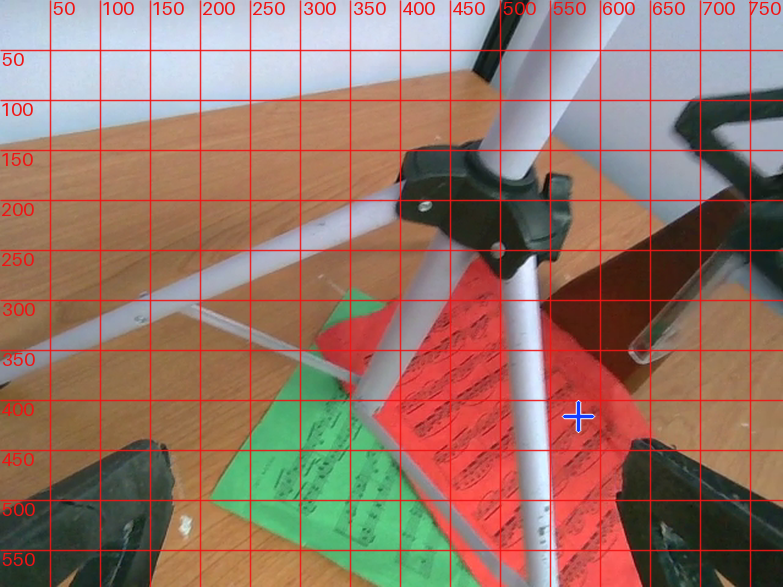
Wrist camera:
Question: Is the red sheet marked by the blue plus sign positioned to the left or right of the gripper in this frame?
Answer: Right.

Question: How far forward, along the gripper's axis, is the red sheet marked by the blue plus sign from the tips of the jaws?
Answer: 25.4 cm.

